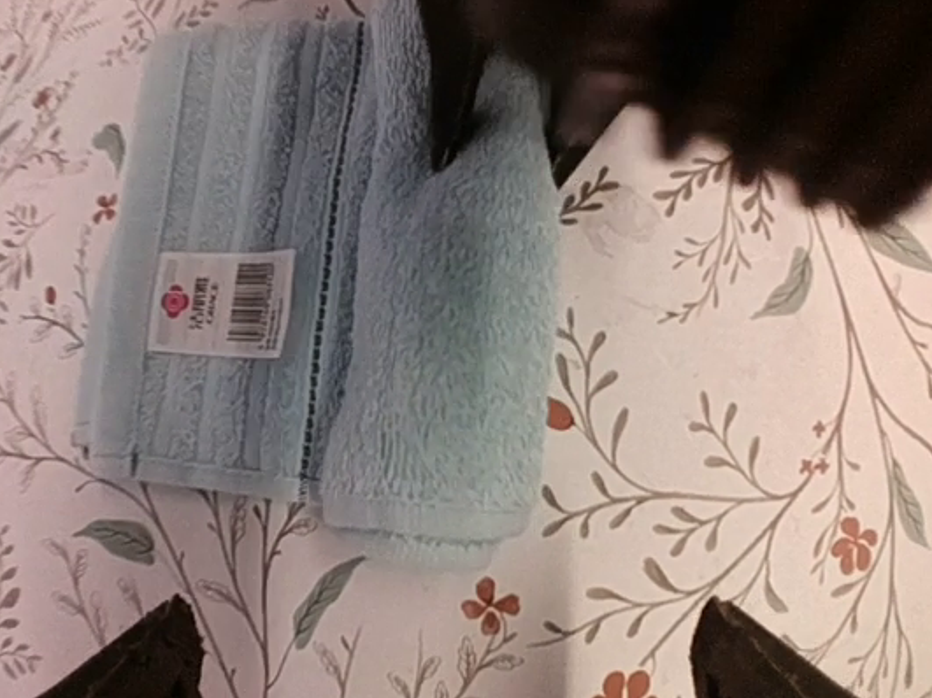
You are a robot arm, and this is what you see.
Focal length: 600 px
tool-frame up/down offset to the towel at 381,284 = Up: 1.5 inches
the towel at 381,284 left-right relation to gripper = Left
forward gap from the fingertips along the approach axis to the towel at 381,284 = 2.7 inches
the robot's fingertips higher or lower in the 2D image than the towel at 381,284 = Lower
